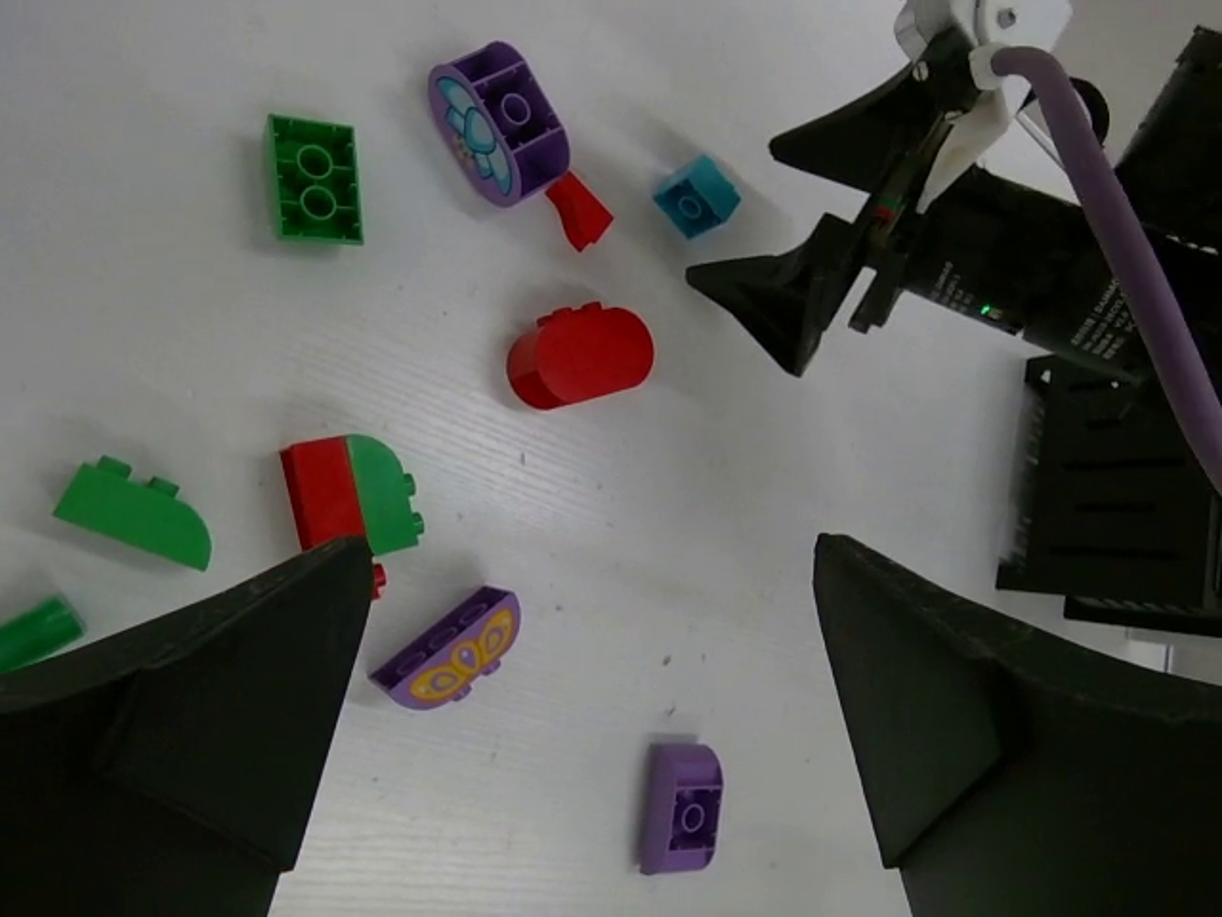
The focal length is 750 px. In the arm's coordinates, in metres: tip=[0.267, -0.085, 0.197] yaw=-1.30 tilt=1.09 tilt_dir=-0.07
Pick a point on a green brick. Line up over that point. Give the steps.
Green brick: pixel (312, 153)
Where the gripper would land: (358, 549)
Error right in the image ≈ -0.027 m
Error up in the image ≈ 0.154 m
Image right, in the arm's axes = (cos(yaw), sin(yaw)) = (cos(-1.30), sin(-1.30)) = (0.267, -0.964)
Image up, in the arm's axes = (-sin(yaw), cos(yaw)) = (0.964, 0.267)
Move = error right × image right + error up × image up = -0.027 × (0.267, -0.964) + 0.154 × (0.964, 0.267) = (0.141, 0.067) m
New position = tip + move = (0.267, -0.085) + (0.141, 0.067) = (0.408, -0.018) m
Distance to move = √(0.141² + 0.067²) = 0.156 m
Lined up already (within 0.02 m)? 0.156 ≥ 0.02, so no
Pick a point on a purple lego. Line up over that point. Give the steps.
Purple lego: pixel (499, 123)
Where the gripper would land: (358, 549)
Error right in the image ≈ 0.044 m
Error up in the image ≈ 0.178 m
Image right, in the arm's axes = (cos(yaw), sin(yaw)) = (cos(-1.30), sin(-1.30)) = (0.267, -0.964)
Image up, in the arm's axes = (-sin(yaw), cos(yaw)) = (0.964, 0.267)
Move = error right × image right + error up × image up = 0.044 × (0.267, -0.964) + 0.178 × (0.964, 0.267) = (0.183, 0.005) m
New position = tip + move = (0.267, -0.085) + (0.183, 0.005) = (0.450, -0.080) m
Distance to move = √(0.183² + 0.005²) = 0.183 m
Lined up already (within 0.02 m)? 0.183 ≥ 0.02, so no
